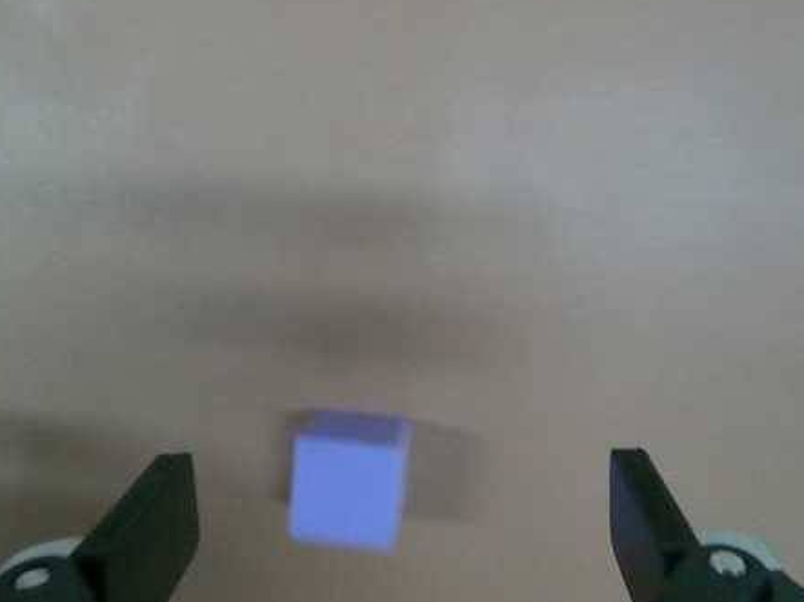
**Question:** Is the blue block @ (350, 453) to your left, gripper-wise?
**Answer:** yes

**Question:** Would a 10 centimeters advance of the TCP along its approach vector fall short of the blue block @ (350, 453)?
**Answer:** yes

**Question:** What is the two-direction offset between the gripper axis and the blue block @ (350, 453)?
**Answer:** left 4.6 centimeters, then down 11.1 centimeters

